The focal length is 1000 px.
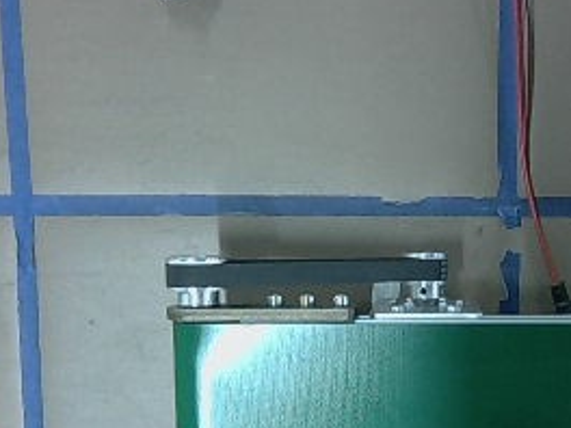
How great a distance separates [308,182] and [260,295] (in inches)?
2.96

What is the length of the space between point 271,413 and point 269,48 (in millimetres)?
179

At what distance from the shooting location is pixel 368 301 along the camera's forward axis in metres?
0.449

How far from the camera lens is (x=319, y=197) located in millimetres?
501

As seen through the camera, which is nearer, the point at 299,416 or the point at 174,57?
the point at 299,416

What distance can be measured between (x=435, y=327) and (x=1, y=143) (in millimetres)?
237

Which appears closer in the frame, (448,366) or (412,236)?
(448,366)

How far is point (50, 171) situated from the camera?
1.700 feet

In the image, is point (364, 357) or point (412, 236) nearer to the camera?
point (364, 357)

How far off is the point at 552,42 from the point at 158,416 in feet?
0.884

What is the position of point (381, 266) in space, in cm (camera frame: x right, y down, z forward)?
(4.3, 2.4, 45.2)

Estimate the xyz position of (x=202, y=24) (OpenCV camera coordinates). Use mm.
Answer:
(-39, -90, 506)

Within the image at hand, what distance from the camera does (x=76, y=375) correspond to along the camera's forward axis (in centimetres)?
51.9

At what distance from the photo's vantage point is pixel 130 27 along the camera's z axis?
511mm

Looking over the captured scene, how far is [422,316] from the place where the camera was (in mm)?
429

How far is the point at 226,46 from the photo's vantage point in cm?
50.5

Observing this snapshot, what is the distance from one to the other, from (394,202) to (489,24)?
0.096m

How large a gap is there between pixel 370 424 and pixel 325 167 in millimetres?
135

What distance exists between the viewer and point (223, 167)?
1.663 ft

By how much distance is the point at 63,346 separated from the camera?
1.706 feet

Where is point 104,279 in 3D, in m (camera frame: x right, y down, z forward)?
(-0.089, 0.034, 0.516)
